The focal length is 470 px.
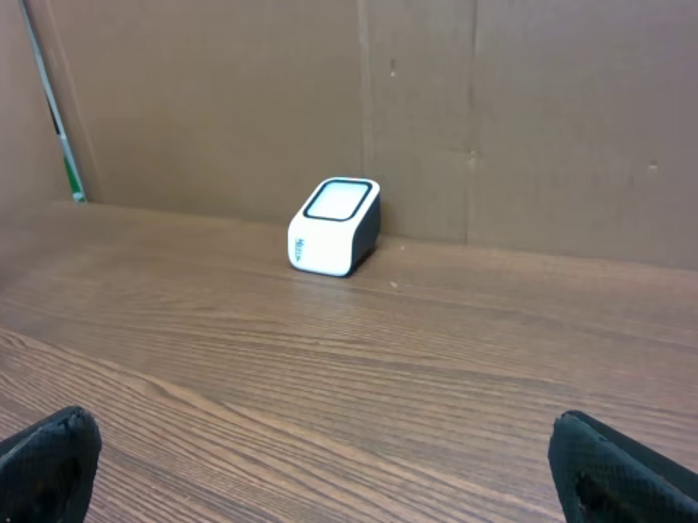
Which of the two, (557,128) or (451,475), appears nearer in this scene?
(451,475)

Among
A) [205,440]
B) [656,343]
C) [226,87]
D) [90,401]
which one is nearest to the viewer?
[205,440]

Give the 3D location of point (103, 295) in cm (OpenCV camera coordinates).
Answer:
(-30.4, 4.2, 56.9)

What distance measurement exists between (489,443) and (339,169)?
45.6cm

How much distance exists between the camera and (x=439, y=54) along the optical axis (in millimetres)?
566

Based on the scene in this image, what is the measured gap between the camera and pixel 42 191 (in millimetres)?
1003

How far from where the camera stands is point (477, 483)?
0.30 m

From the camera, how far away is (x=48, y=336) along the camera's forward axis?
49.1cm

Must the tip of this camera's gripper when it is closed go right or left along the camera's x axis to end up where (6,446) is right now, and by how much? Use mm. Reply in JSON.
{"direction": "left", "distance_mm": 48}

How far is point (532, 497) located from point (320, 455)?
5.40 inches

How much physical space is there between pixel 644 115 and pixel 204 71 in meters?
0.60

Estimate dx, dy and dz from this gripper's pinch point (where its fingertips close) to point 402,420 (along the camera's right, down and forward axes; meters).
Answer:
(0.044, 0.085, 0.260)

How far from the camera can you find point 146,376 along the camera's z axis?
0.42 m

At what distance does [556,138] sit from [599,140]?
0.146 ft

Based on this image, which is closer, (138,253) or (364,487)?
(364,487)

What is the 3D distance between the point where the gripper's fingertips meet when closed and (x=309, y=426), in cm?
27.5

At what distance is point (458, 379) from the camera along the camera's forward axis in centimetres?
39.3

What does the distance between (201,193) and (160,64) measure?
0.732 feet

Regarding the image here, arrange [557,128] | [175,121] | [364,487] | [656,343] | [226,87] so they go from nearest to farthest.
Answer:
1. [364,487]
2. [656,343]
3. [557,128]
4. [226,87]
5. [175,121]

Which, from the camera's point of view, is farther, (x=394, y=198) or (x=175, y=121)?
(x=175, y=121)

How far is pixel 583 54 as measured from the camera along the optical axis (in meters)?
0.51

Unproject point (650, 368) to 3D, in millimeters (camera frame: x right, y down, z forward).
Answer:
(245, 87, 393)

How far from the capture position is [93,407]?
0.38m

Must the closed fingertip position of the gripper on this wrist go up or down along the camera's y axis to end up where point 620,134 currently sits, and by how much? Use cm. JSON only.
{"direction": "up", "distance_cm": 17.3}

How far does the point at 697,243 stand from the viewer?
1.746ft

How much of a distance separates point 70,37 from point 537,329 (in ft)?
3.02

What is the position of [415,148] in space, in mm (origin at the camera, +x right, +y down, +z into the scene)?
(86, -148, 625)
